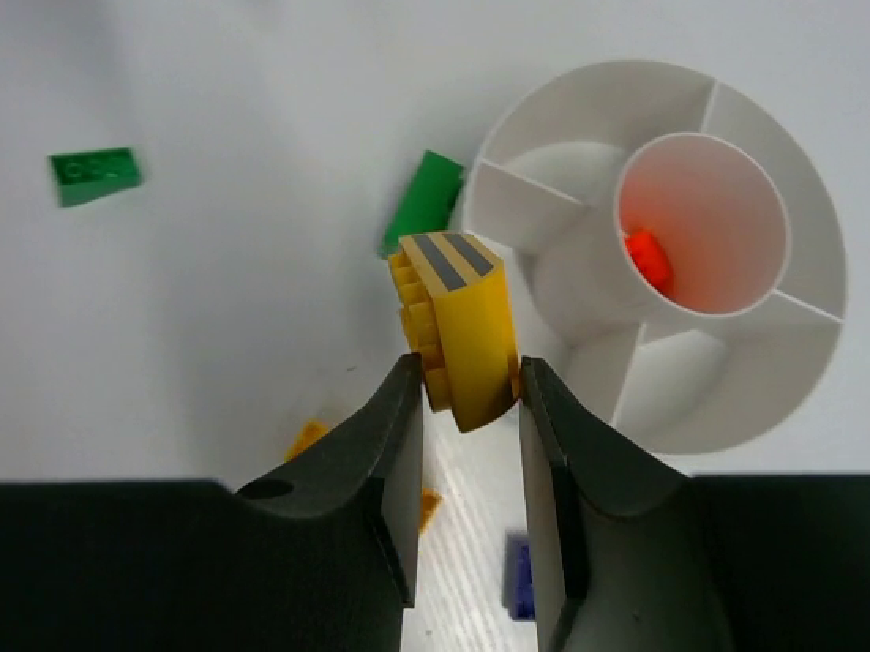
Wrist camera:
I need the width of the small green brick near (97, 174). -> about 0.8 inches
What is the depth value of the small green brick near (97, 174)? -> about 10.5 inches
